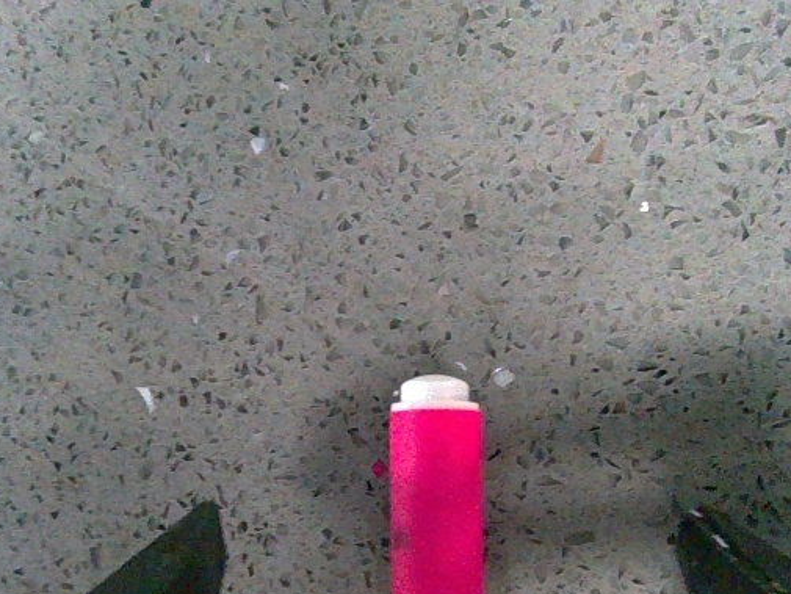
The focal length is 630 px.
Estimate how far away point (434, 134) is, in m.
0.115
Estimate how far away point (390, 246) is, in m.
0.115
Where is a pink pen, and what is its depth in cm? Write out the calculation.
Pixel: (437, 431)
Edge pixels: (392, 565), (483, 563)
Size in pixels = sqrt((483 - 392)^2 + (565 - 563)^2) = 91 px
Physical size: about 1.5 cm
Distance = focal length * physical size / size in pixels = 630 * 1.5 / 91 = 10.4 cm
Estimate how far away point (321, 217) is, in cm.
11.8
